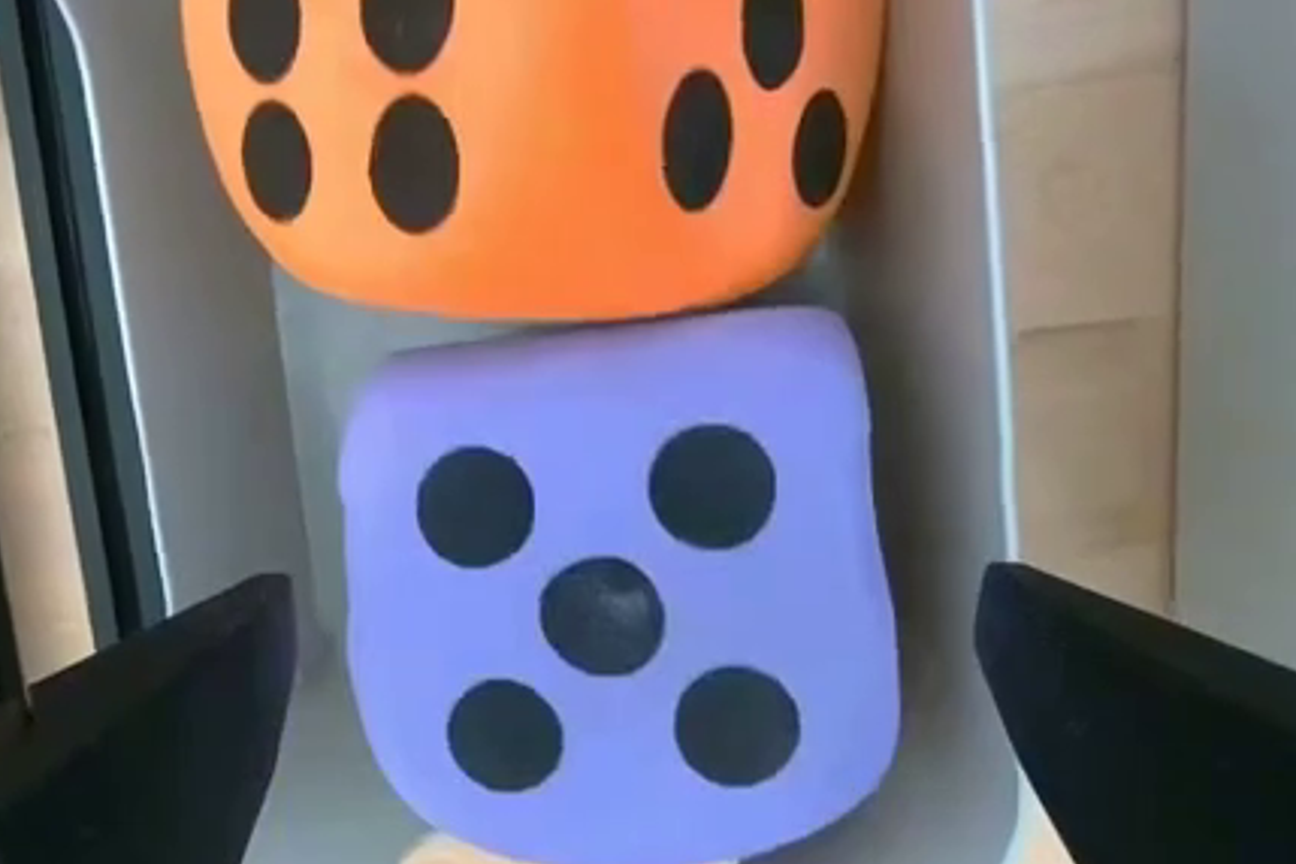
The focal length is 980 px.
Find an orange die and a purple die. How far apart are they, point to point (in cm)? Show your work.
Orange die: pixel (509, 74), depth ≈ 10.9 cm
Purple die: pixel (608, 581), depth ≈ 12.8 cm
Difference in the image plane ≈ 6.1 cm
Depth difference = 12.8 - 10.9 = 1.9 cm
Distance = √(difference in the image plane² + depth difference²) = √(6.1² + 1.9²) = 6.4 cm
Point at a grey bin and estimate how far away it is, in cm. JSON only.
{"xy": [1285, 330], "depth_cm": 15.2}
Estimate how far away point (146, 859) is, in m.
0.076
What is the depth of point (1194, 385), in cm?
18.1
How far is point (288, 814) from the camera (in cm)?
16.0
